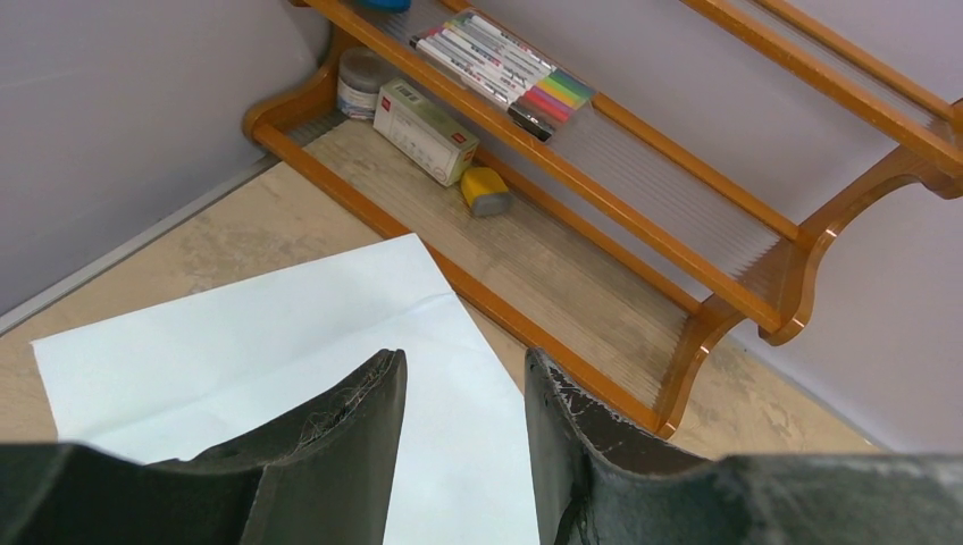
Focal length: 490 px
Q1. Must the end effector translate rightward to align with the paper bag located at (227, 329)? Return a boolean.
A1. False

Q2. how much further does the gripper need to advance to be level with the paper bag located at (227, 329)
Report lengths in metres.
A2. 0.071 metres

